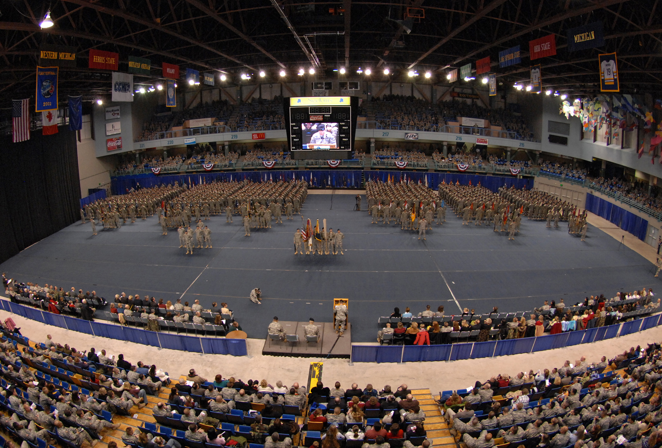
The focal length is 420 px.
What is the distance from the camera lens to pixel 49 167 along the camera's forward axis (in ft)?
99.4

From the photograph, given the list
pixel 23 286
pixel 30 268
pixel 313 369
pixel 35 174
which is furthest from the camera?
pixel 35 174

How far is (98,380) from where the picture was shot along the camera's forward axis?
1187cm

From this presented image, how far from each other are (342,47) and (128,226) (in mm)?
20105

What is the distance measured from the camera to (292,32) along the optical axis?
21938mm

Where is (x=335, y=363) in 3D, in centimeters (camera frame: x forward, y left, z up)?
(1367, -15, -456)

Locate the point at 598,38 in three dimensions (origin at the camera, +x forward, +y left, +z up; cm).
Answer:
(1539, -985, 681)

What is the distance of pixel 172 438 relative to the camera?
924 centimetres

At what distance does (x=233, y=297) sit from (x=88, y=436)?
29.4ft

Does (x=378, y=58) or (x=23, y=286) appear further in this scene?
(x=378, y=58)

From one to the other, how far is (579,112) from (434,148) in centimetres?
1514

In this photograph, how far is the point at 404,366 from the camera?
13453mm

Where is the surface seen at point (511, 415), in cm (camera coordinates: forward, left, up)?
(1002, -433, -459)

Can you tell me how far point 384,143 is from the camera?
4869 centimetres

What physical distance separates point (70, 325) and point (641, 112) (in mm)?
34600

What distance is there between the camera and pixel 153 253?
78.5 ft

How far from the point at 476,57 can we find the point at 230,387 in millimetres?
27909

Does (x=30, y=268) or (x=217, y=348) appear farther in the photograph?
(x=30, y=268)

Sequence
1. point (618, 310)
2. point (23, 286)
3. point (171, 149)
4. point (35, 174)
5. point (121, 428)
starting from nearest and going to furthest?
point (121, 428), point (618, 310), point (23, 286), point (35, 174), point (171, 149)

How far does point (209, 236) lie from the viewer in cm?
2408

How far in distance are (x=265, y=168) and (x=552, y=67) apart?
26870 millimetres

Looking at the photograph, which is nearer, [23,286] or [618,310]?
[618,310]

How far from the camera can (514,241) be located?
83.3 feet
